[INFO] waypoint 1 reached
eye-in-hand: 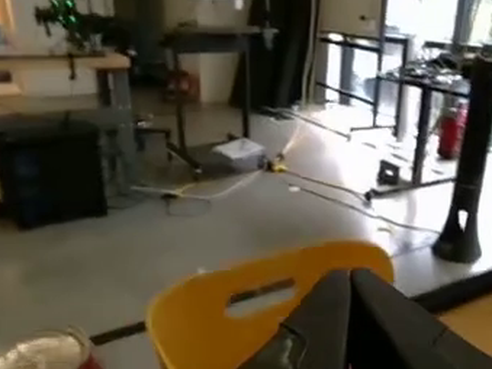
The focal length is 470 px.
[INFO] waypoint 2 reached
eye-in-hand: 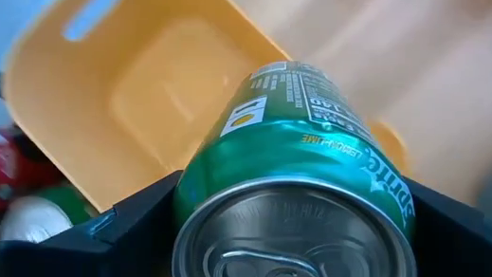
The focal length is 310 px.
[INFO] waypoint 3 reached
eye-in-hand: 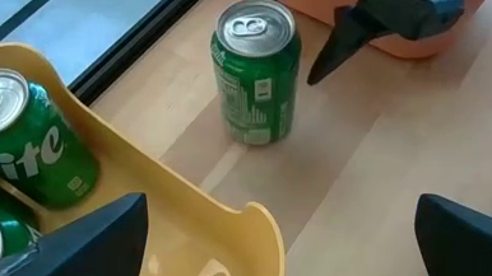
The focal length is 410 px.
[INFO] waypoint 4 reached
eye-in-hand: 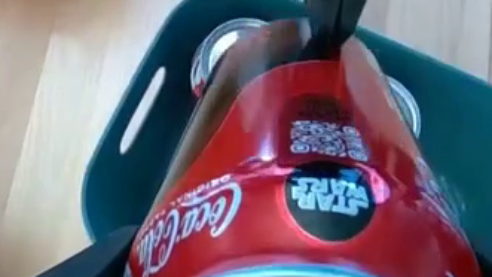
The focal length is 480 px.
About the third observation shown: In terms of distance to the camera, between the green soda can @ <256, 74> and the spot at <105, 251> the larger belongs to the green soda can @ <256, 74>.
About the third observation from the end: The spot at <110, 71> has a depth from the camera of 31 centimetres.
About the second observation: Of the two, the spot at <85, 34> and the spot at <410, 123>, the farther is the spot at <410, 123>.
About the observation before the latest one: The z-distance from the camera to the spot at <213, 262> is 32 centimetres.
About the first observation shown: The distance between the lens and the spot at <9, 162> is 277 centimetres.
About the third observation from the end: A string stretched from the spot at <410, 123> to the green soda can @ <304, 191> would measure 30 centimetres.
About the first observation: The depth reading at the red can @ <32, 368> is 24 centimetres.
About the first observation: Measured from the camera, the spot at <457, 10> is 435 centimetres away.
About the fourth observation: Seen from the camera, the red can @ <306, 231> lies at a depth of 7 centimetres.
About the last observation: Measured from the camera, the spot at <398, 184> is 8 centimetres away.
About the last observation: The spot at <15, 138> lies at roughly 38 centimetres from the camera.
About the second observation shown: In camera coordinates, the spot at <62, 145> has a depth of 24 centimetres.
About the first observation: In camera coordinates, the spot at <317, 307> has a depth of 8 centimetres.
